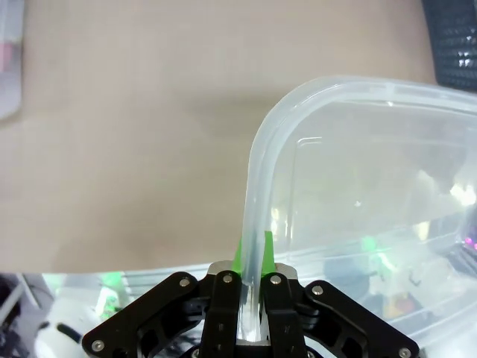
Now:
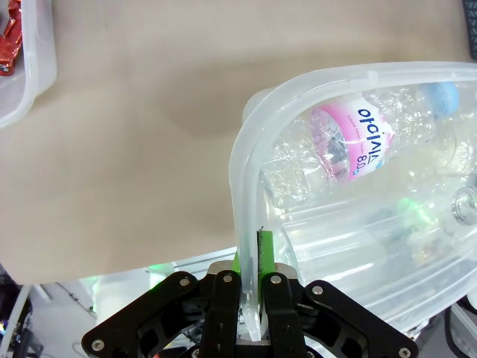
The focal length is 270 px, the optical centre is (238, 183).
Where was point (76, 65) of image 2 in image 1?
[33, 96]
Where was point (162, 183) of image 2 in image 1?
[90, 198]
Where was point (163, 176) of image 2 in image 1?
[91, 192]
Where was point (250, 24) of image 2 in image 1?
[161, 62]
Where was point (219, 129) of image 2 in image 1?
[134, 155]
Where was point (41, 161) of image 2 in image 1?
[7, 168]
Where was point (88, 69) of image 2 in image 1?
[40, 100]
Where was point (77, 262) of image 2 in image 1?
[29, 258]
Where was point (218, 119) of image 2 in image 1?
[132, 147]
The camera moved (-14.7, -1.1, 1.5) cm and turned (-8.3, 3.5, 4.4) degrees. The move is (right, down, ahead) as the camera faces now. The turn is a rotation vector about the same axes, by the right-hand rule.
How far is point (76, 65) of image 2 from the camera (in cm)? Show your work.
Same point in image 1: (33, 96)
Lens distortion: too large to triangulate
Depth ~ 25.0 cm
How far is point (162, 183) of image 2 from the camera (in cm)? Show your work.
Same point in image 1: (90, 198)
Lens distortion: too large to triangulate
Depth ~ 33.7 cm
